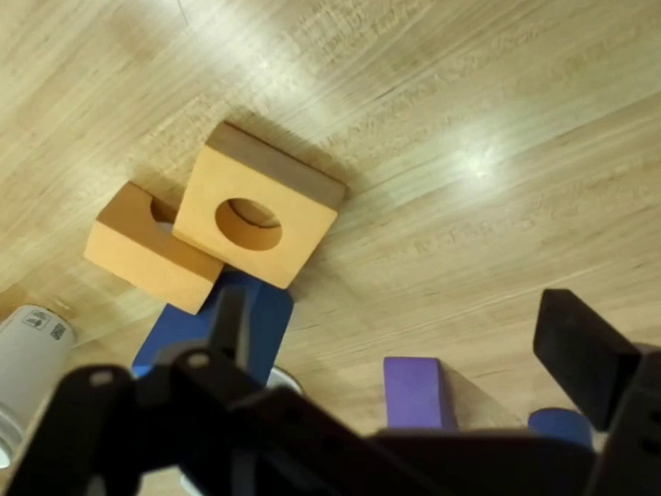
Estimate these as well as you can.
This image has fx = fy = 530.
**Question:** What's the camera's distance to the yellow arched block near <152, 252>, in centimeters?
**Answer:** 29.2 cm

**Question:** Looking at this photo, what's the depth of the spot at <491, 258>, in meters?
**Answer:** 0.289 m

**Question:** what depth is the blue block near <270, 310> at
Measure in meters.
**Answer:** 0.325 m

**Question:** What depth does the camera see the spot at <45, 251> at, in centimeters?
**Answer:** 38.0 cm

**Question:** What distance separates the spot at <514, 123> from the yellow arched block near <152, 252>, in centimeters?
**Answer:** 19.7 cm

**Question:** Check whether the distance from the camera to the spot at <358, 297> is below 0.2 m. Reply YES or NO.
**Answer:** NO

